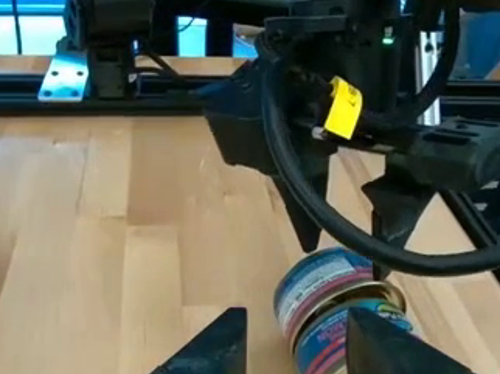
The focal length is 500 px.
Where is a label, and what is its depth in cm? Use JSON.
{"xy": [347, 104], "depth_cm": 22.2}
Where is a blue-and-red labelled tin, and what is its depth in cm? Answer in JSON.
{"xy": [329, 278], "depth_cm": 31.8}
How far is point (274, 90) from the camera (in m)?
0.22
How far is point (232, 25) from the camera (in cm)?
85.7
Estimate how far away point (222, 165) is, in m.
0.54
